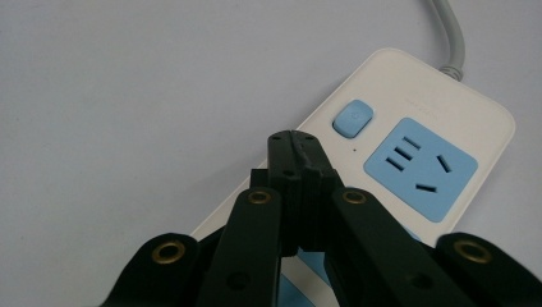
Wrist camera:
gripper aperture needed for the blue button (inches)? My estimate is 0.5 inches.
Find the depth of the socket. Use inches. The camera is 4.3 inches from the socket.
